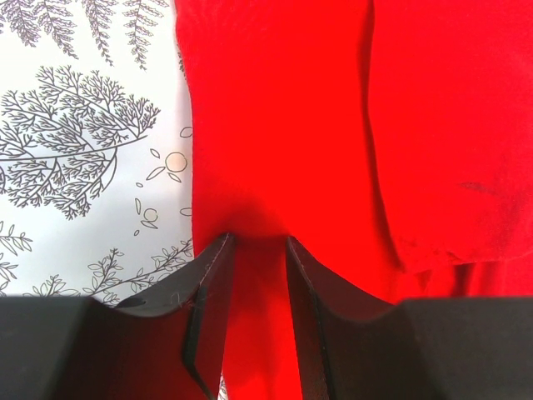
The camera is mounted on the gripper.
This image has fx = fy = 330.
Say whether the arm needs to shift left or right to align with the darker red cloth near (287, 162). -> Pretty sure it's right.
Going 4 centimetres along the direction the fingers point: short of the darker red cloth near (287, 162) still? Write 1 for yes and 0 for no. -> 0
